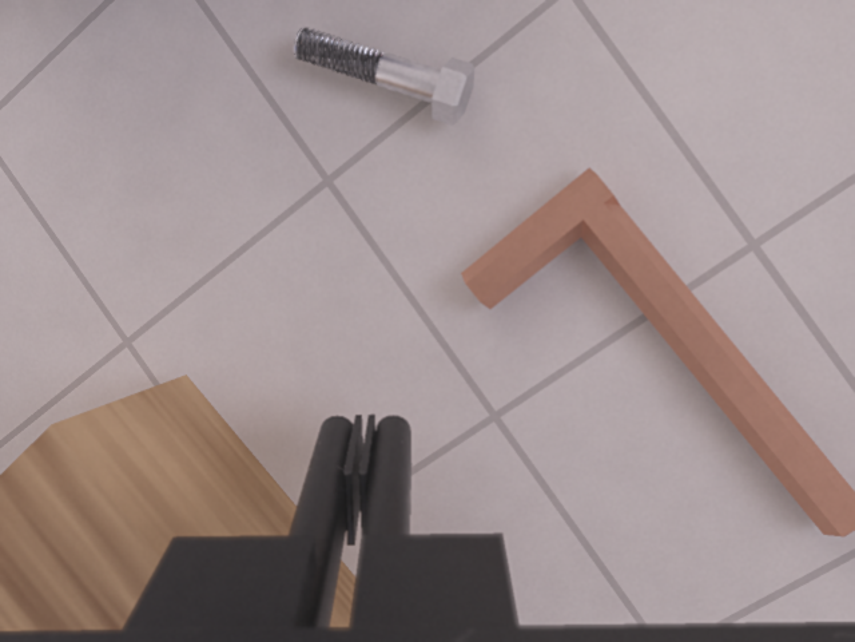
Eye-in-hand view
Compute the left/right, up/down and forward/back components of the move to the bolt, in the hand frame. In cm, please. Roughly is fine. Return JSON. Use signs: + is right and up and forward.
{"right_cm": 0, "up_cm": 6, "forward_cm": 2}
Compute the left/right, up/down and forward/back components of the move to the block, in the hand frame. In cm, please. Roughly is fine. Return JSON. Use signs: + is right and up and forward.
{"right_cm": -4, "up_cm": 0, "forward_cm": -1}
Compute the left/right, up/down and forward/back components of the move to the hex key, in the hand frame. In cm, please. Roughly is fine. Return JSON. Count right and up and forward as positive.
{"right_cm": 5, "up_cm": 2, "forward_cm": 0}
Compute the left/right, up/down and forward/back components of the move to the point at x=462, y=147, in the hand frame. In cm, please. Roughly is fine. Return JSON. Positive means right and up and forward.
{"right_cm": 2, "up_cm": 5, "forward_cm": 2}
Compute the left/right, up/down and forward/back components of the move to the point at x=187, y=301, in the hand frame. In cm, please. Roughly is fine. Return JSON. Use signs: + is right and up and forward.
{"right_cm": -4, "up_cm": 2, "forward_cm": 3}
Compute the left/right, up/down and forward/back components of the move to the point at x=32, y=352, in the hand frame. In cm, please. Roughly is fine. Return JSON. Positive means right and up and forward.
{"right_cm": -7, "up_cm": 0, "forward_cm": 3}
